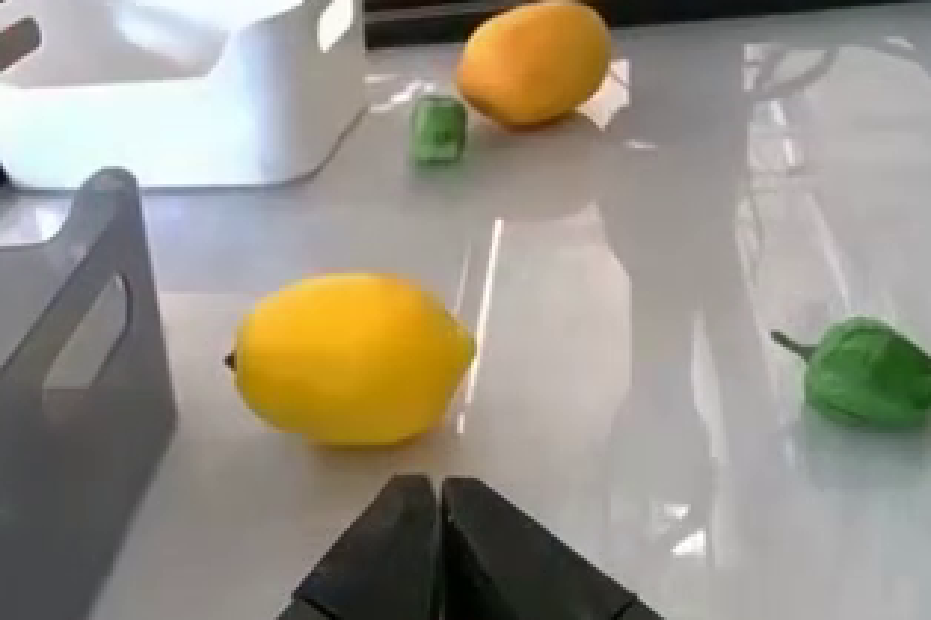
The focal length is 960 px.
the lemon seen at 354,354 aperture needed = 0.069 metres
